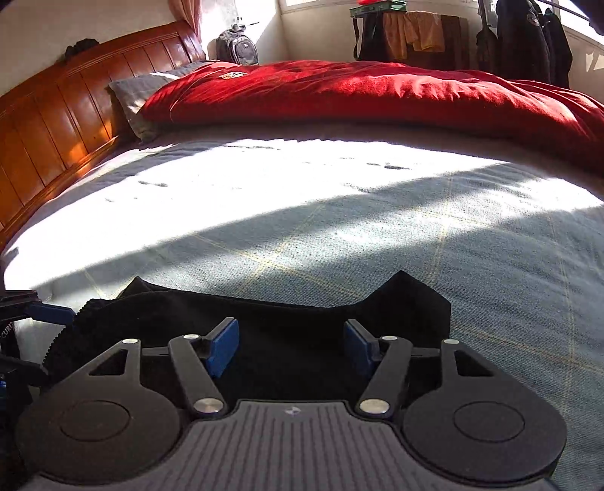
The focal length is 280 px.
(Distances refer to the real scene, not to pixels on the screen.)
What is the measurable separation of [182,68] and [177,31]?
11.83 inches

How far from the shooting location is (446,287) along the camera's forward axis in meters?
0.23

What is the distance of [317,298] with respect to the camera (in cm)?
25.1

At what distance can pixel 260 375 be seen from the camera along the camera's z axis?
0.17 meters

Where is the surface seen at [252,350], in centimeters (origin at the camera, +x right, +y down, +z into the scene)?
(-3.2, 6.9, 20.4)

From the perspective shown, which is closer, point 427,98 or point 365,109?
point 427,98

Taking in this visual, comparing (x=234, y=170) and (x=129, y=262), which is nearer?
(x=129, y=262)

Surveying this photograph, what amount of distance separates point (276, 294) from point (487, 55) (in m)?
1.86

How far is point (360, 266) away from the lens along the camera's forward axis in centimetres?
27.0

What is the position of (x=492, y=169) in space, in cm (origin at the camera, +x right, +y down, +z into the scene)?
(32.7, -14.8, 36.2)

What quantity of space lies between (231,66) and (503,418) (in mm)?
1388

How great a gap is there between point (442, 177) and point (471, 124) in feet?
0.73

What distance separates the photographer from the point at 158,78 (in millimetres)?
1010

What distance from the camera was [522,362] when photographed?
15.7 centimetres

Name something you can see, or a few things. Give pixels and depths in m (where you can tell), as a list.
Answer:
- grey pillow [132, 94]: 0.930 m
- garment [408, 302]: 0.195 m
- wooden headboard [56, 125]
- red duvet [377, 94]: 0.516 m

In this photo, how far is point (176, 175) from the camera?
1.825 feet

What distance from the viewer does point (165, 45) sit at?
106.4 cm

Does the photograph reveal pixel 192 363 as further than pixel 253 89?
No
